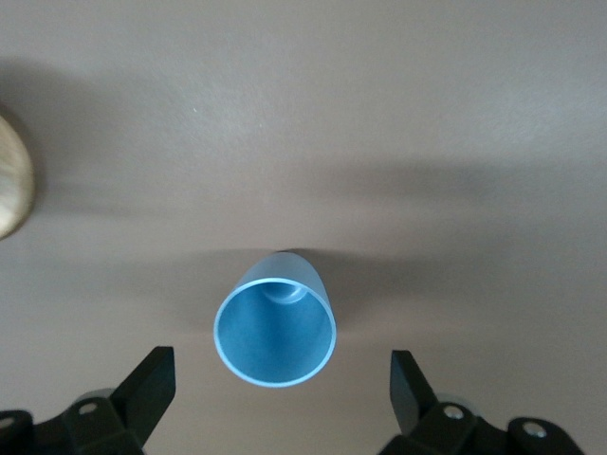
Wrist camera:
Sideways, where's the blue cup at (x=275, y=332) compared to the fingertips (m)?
Left 0.015 m
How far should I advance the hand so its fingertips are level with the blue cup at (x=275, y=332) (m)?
0.136 m
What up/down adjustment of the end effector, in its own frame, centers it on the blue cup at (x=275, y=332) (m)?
Down 0.033 m
